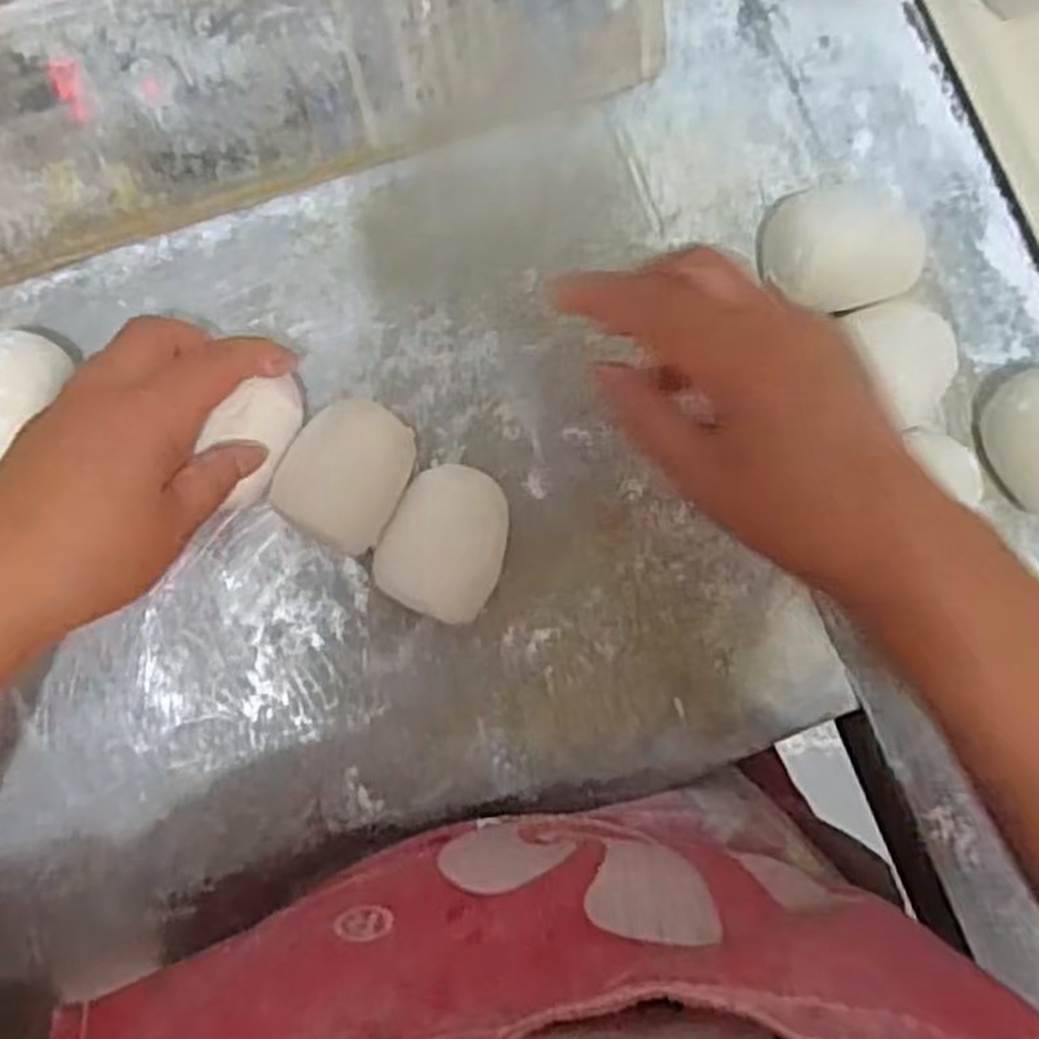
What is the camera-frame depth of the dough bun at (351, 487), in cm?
39.6
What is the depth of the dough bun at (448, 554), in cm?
39.5
